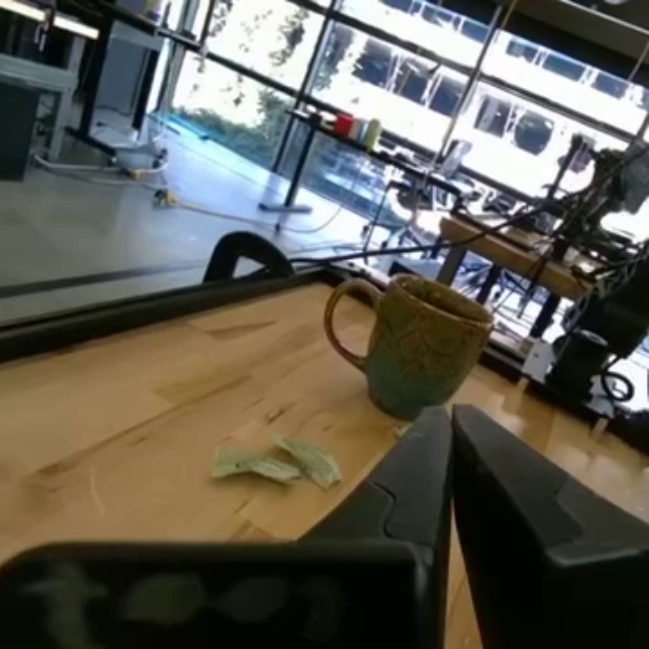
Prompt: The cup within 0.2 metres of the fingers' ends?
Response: No.

